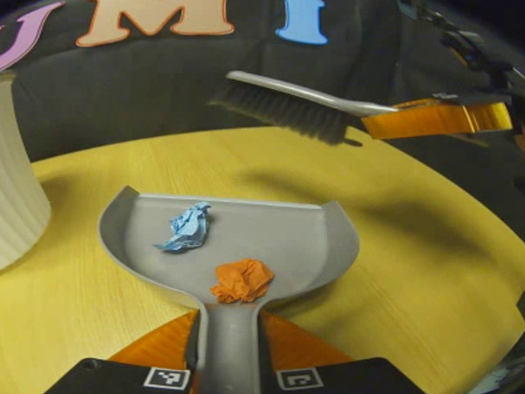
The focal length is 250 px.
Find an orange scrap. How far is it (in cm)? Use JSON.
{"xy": [241, 280], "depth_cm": 16.9}
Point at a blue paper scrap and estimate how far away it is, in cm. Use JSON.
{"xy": [186, 227], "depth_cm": 20.7}
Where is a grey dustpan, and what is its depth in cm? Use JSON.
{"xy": [282, 232], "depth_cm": 22.6}
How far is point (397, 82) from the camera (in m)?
0.546
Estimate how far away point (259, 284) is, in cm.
17.2
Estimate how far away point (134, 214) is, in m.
0.230
